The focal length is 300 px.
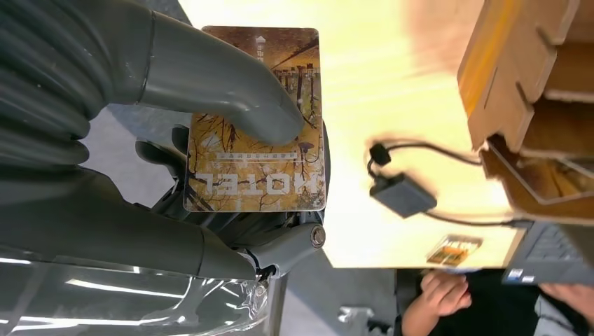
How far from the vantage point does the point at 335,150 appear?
358 millimetres

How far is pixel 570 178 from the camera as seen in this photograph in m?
0.18

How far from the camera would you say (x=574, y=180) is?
0.584 ft

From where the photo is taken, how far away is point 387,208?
0.43m

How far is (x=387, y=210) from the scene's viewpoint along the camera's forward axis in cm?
43.6

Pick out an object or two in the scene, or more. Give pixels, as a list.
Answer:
- brown room key card [256, 168]

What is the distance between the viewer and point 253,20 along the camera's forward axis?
251 millimetres

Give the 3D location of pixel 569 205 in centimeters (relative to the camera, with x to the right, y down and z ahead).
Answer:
(15.9, 2.0, 17.3)

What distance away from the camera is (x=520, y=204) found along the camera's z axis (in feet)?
0.56

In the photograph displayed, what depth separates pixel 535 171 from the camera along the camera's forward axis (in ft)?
0.59
